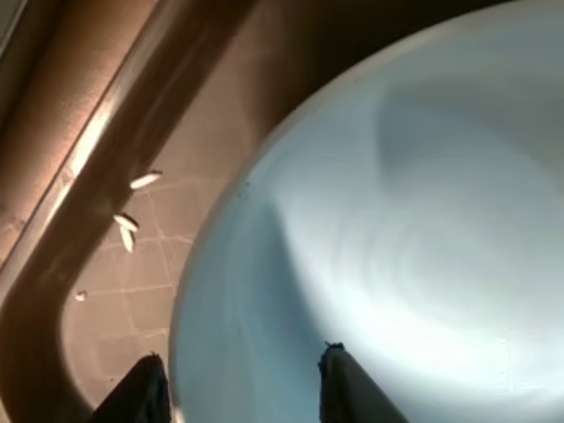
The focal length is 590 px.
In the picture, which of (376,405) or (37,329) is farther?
(37,329)

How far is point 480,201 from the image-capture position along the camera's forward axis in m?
0.128

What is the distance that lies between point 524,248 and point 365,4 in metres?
0.062

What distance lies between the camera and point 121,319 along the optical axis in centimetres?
14.9

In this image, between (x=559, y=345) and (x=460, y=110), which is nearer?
(x=460, y=110)

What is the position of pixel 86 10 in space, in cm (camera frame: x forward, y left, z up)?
(12.2, 4.2, 4.3)

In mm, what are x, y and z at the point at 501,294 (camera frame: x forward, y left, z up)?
(137, -48, -18)

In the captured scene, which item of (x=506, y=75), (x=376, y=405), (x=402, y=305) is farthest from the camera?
(x=402, y=305)

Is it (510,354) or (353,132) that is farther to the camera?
(510,354)

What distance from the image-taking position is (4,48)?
12.2 cm

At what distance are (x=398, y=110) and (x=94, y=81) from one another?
66mm

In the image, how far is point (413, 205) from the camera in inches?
5.06

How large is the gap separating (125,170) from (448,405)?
95 mm

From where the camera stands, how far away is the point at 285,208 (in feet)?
0.416

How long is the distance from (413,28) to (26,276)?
102 mm

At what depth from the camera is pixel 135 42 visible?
11.6 centimetres

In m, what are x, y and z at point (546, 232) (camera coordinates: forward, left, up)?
(0.131, -0.056, -0.004)

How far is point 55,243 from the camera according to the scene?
0.133 m

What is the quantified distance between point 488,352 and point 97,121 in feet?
0.337

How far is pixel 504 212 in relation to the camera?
129mm

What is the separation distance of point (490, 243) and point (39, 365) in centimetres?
11.4

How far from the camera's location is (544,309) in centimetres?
13.9

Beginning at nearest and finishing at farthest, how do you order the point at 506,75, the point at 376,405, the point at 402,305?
the point at 376,405 < the point at 506,75 < the point at 402,305
